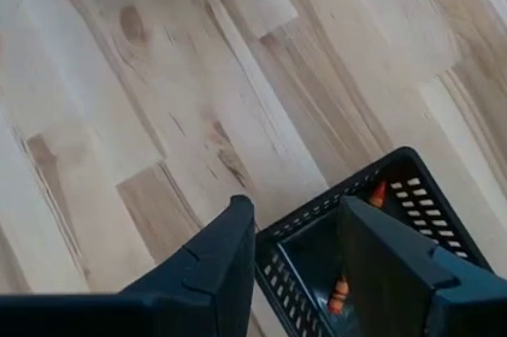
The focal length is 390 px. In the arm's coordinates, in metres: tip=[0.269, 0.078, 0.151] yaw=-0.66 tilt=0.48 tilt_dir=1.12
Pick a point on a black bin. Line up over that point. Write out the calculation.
Black bin: at (311, 256)
Going straight down, the gripper lands at: (306, 199)
Error right in the picture ≈ 0.003 m
Error up in the picture ≈ -0.040 m
Picture right, in the arm's axes = (cos(yaw), sin(yaw)) = (cos(-0.66), sin(-0.66)) = (0.790, -0.613)
Picture up, in the arm's axes = (-sin(yaw), cos(yaw)) = (0.613, 0.790)
Move = error right × picture right + error up × picture up = 0.003 × (0.790, -0.613) + (-0.040) × (0.613, 0.790) = (-0.022, -0.033) m
Target = tip + move = (0.269, 0.078) + (-0.022, -0.033) = (0.247, 0.045) m
Length of the move = √((-0.022)² + (-0.033)²) = 0.040 m
Lined up to begin with (within 0.02 m)? 0.040 ≥ 0.02, so no
